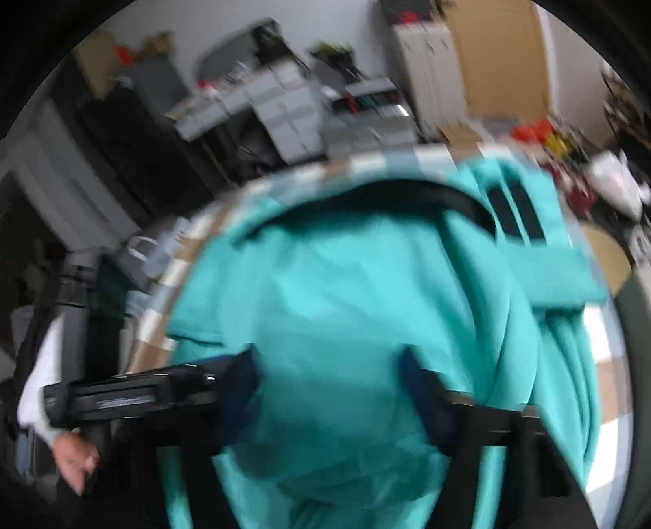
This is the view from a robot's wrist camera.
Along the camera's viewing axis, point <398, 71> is 100 cm out.
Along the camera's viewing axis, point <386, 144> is 101 cm out.
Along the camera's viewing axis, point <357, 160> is 43 cm out.
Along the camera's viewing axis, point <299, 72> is 96 cm out.
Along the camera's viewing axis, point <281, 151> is 135 cm out.
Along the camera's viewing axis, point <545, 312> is 15 cm out.
